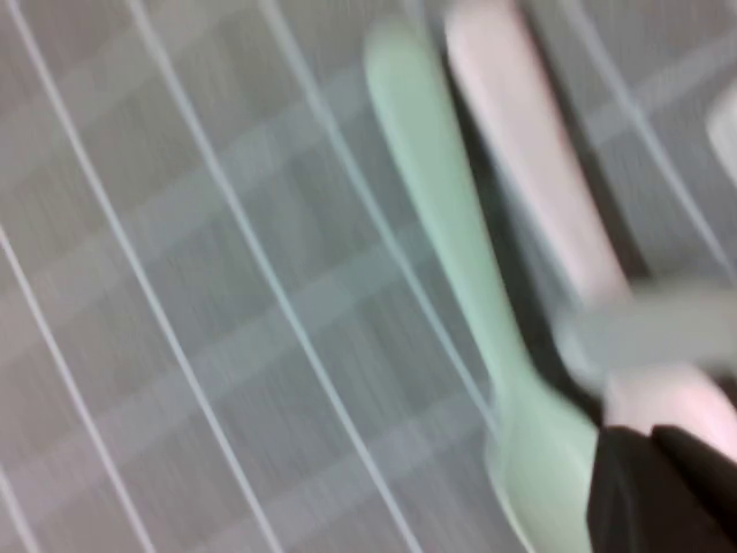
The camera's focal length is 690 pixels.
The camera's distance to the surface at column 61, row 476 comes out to 10 inches.
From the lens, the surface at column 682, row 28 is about 8 inches away.
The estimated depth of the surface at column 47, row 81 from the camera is 10 inches.
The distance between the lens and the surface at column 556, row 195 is 8 inches.
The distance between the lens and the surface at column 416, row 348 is 9 inches.
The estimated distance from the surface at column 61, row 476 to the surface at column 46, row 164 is 4 inches.
